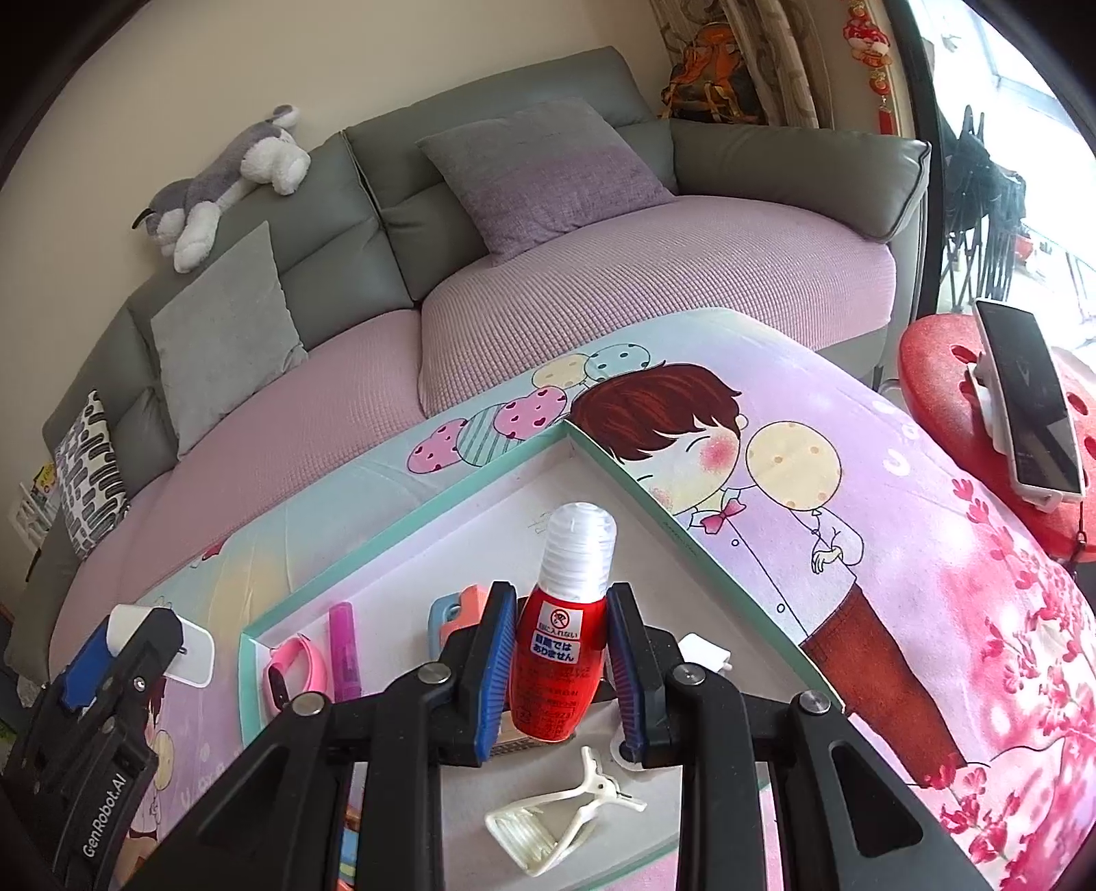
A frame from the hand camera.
Q: What's the biggest dimension of the white cap at 580,543? Roughly is fine.
A: 28 mm
Q: I'm curious how wide the white cap at 580,543 is. Roughly is fine.
A: 19 mm
Q: How far into the scene is the white cap at 580,543, counting from the camera? Roughly is fine.
A: 111 mm
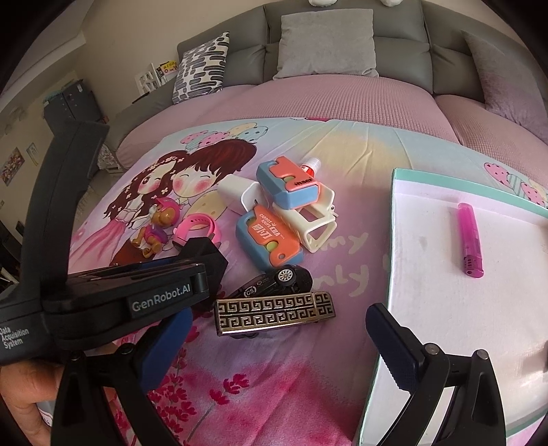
Q: I'm curious how wide the gold patterned bar at 242,315 is. Roughly is fine.
A: 20 mm
Q: How far into the scene is the gold patterned bar at 242,315, counting from the camera? Roughly is fine.
A: 115 mm
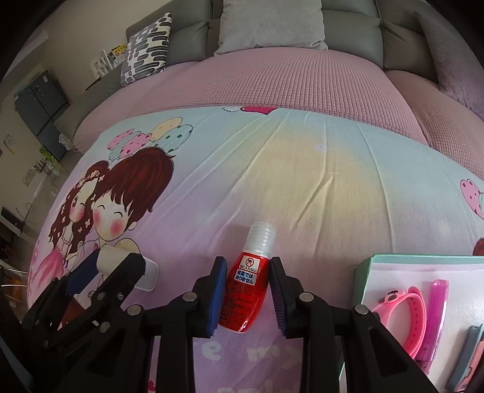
Q: How far into the scene is the white cap at 261,236, counting from the camera? Roughly is fine.
A: 120 mm
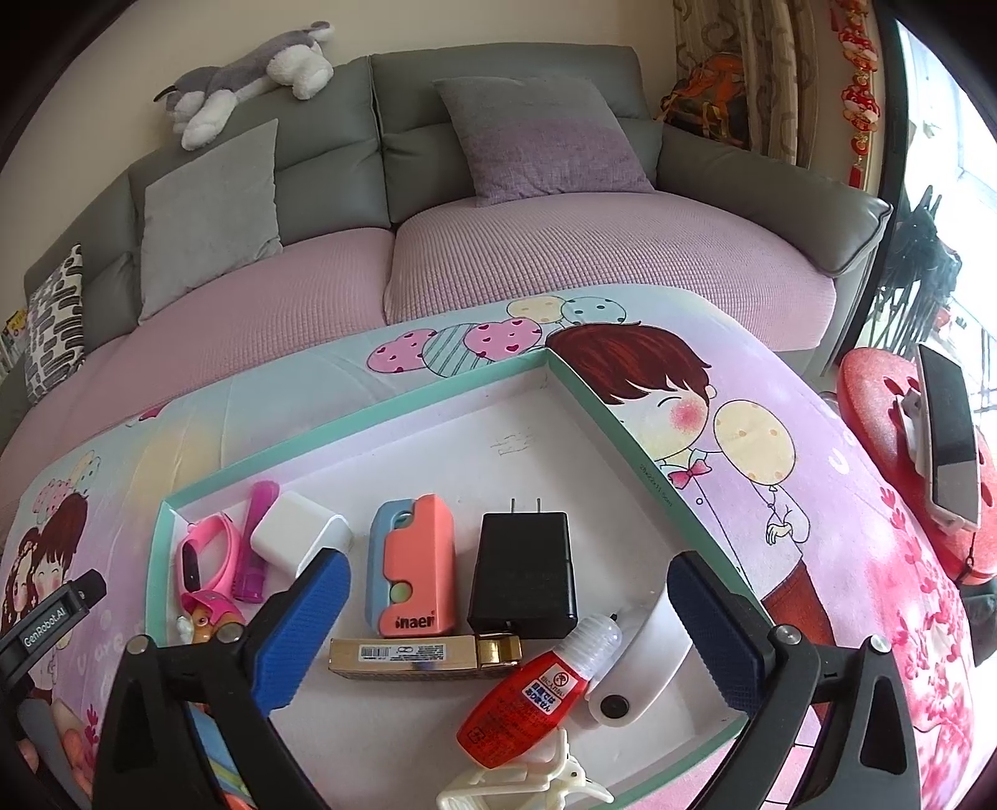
Q: How far into the scene is the black charger at 524,575, counting from the camera? Roughly is fine.
A: 144 mm
